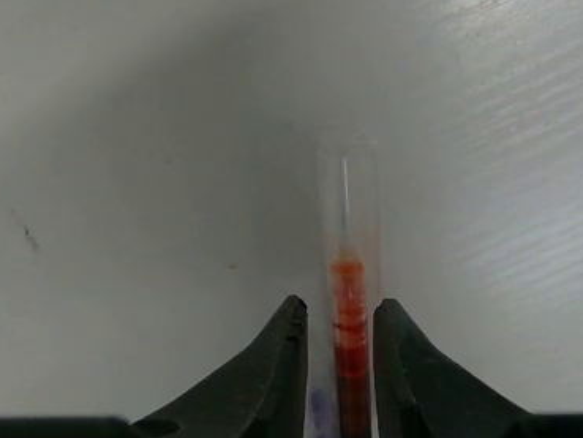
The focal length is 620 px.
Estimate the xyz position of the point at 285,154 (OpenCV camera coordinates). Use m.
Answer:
(-0.001, -0.017, 0.159)

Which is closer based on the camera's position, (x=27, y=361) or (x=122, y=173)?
(x=122, y=173)

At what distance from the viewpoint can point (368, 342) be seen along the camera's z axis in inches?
6.70

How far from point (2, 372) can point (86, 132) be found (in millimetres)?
83

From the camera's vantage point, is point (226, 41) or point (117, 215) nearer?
point (226, 41)

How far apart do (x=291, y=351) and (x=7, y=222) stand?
0.105 metres

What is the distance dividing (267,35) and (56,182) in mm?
69

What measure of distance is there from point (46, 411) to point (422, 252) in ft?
0.416

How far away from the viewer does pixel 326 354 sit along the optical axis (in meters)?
0.181

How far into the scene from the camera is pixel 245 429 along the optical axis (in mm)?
73

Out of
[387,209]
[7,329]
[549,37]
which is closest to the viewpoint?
[549,37]

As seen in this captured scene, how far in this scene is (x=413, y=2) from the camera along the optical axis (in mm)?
142

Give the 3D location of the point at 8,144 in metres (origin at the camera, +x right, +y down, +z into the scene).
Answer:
(-0.073, -0.019, 0.166)

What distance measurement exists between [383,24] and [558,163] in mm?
57

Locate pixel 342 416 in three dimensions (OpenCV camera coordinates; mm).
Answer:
(15, 56, 176)

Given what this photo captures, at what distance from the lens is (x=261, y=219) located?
16.7 cm

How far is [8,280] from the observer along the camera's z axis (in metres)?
0.182

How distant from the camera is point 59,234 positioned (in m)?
0.175

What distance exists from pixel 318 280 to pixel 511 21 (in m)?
0.083

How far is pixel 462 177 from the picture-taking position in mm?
157

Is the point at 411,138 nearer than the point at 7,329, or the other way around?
the point at 411,138

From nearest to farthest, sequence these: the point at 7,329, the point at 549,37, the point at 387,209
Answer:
1. the point at 549,37
2. the point at 387,209
3. the point at 7,329

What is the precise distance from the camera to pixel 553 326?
0.558ft
